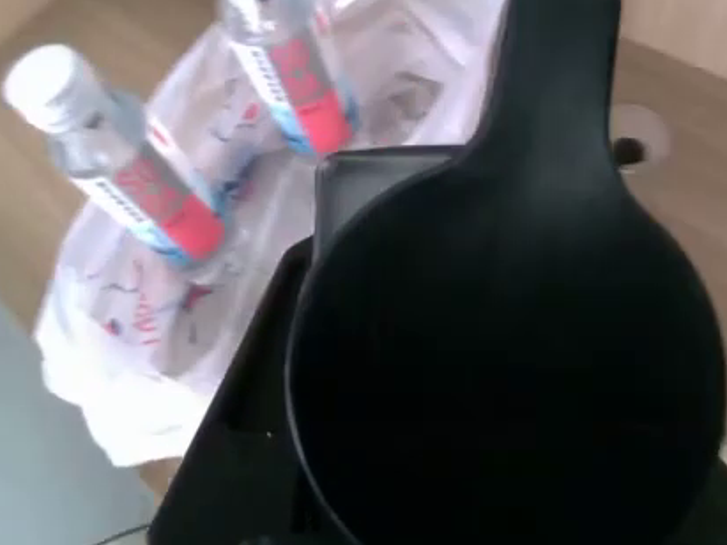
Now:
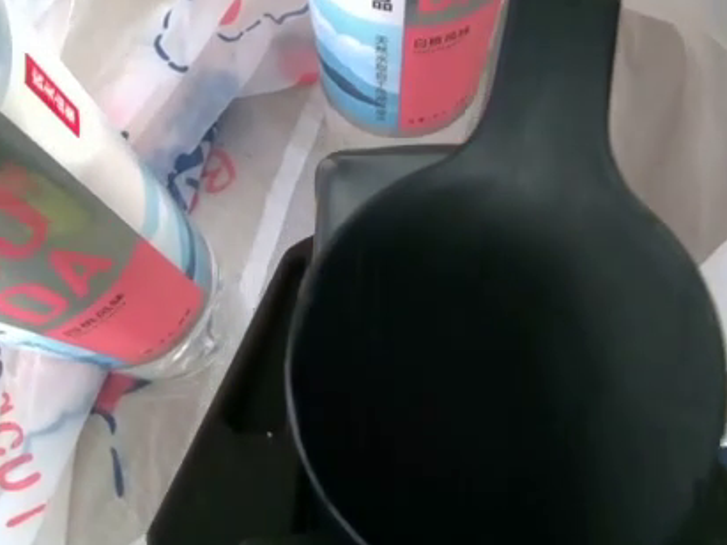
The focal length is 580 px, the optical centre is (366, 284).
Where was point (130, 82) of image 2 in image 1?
[200, 148]
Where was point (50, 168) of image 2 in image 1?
[158, 156]
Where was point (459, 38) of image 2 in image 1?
[319, 108]
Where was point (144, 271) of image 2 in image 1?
[193, 205]
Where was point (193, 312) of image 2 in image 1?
[221, 238]
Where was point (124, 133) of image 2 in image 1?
[197, 171]
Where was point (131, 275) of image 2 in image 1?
[188, 205]
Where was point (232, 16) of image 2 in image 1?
[248, 115]
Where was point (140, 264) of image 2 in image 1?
[191, 202]
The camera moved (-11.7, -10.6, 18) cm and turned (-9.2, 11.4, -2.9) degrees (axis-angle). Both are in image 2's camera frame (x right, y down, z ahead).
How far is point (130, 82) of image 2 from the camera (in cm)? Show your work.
In image 1: (200, 148)
Lens distortion: small
With the camera's turn undone = (200, 148) rotated by (9.2, -11.4, 2.9) degrees = (62, 15)
Disparity in x = 62 - 130 = -68 px
Pixels from centre = 62 - 366 = -304 px
Depth = (focal length × move right - pixels from centre × move ahead) / disparity = (580 × (-11.7) - (-304) × 18) / (-68) = (-6786 - (-5472)) / (-68) = -1314 / (-68) = 19.3 cm
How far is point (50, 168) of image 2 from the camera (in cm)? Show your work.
In image 1: (158, 156)
Lens distortion: small
With the camera's turn undone = (158, 156) rotated by (9.2, -11.4, 2.9) degrees = (10, 19)
Disparity in y = 19 - 168 = -149 px
Pixels from centre = 19 - 284 = -265 px
Depth = (focal length × move down - pixels from centre × move ahead) / disparity = (580 × (-10.6) - (-265) × 18) / (-149) = (-6148 - (-4770)) / (-149) = -1378 / (-149) = 9.2 cm
